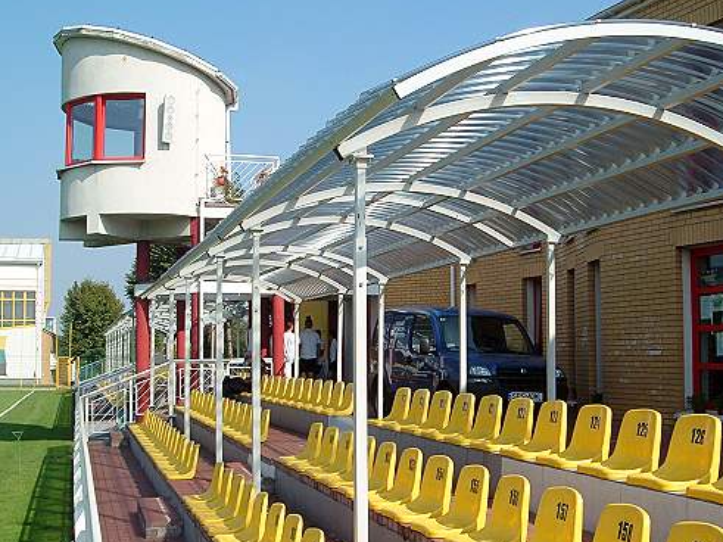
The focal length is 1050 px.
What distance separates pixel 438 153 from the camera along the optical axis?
8980mm

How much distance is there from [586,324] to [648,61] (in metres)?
11.3

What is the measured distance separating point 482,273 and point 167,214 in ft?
26.6

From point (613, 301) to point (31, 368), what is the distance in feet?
213

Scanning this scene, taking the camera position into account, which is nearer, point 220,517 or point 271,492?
point 220,517

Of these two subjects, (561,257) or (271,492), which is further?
(561,257)

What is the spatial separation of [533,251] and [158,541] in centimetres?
1107

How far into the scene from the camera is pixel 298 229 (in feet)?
39.2

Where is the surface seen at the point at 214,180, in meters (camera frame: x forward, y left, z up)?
(26.70, 3.73, 2.29)

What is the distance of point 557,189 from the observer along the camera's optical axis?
32.7 feet

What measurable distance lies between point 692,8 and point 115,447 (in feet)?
49.7

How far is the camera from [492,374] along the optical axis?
50.1 ft

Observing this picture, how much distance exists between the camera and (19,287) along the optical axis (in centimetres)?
7727

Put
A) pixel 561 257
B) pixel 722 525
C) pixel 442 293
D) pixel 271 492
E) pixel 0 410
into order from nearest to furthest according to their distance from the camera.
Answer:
pixel 722 525 → pixel 271 492 → pixel 561 257 → pixel 442 293 → pixel 0 410

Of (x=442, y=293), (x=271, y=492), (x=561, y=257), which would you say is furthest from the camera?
(x=442, y=293)

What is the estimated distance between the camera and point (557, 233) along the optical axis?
11.2 metres

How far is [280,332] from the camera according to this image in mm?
26677

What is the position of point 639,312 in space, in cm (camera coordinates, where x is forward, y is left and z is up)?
(1570, -419, -63)

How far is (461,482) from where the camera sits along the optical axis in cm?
736

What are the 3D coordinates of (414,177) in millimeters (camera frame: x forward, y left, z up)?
(9700, -491, 864)

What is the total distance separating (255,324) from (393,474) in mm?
2628

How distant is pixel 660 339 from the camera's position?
49.7 feet

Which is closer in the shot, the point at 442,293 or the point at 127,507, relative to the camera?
the point at 127,507
